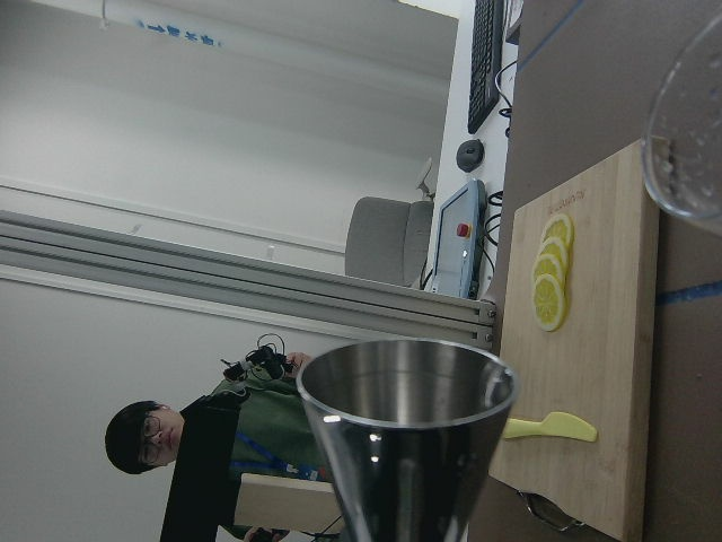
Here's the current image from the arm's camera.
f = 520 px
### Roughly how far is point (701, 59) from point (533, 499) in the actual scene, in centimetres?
Approximately 48.9 cm

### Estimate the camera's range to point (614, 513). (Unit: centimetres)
Approximately 39.8 cm

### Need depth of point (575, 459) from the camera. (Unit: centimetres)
Approximately 45.7 cm

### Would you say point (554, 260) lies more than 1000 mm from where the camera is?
No

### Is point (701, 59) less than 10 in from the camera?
Yes

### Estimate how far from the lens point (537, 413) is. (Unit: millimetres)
Approximately 528 mm

